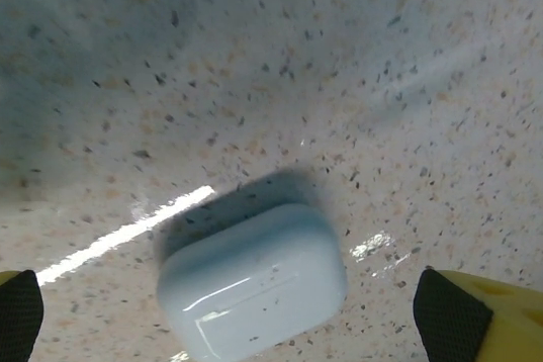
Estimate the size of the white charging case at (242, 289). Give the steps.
True span ≈ 5.7 cm
Edge pixels: (169, 322), (338, 248)
Span in the image = √((338 − 169)² + (322 − 248)²) = 184 px
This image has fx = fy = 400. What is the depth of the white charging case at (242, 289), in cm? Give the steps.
Distance = focal length × true span / span in the image = 400 × 5.7 / 184 = 12.4 cm
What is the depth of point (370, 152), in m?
0.133
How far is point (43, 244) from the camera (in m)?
0.120
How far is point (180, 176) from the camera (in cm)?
12.2
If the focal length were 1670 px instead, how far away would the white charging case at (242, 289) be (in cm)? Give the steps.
Distance = focal length × true span / span in the image = 1670 × 5.7 / 184 = 51.7 cm
